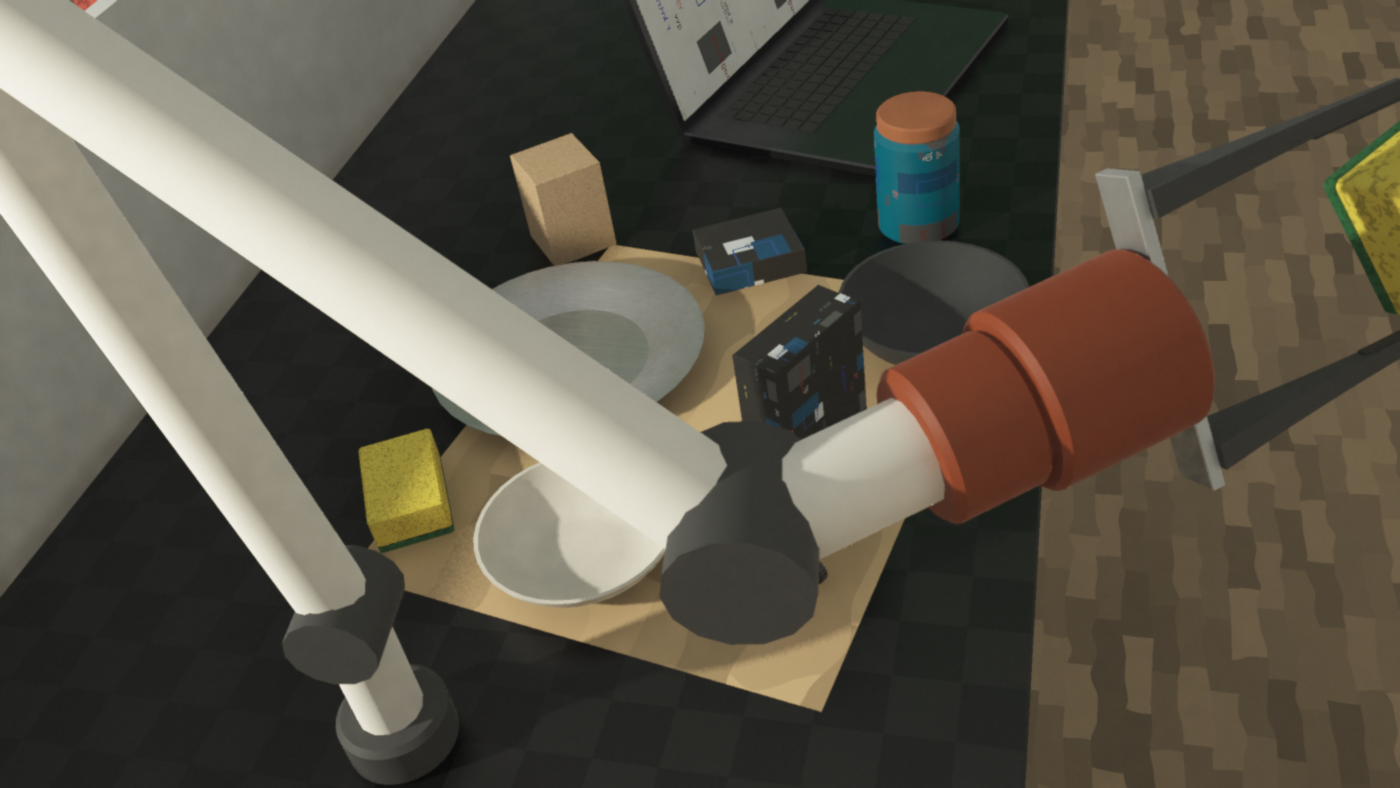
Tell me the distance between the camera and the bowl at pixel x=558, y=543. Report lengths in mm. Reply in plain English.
Depth: 937 mm.
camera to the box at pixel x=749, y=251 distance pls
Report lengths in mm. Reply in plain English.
I'd say 1144 mm.
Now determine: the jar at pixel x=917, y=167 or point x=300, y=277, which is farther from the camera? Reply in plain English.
The jar at pixel x=917, y=167 is the more distant one.
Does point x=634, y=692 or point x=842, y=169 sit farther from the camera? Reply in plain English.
The more distant is point x=842, y=169.
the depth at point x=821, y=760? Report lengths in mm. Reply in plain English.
That's 779 mm.
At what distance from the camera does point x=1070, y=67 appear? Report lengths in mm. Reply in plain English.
Its depth is about 2933 mm.
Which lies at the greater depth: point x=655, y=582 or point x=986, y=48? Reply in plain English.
The farther one is point x=986, y=48.
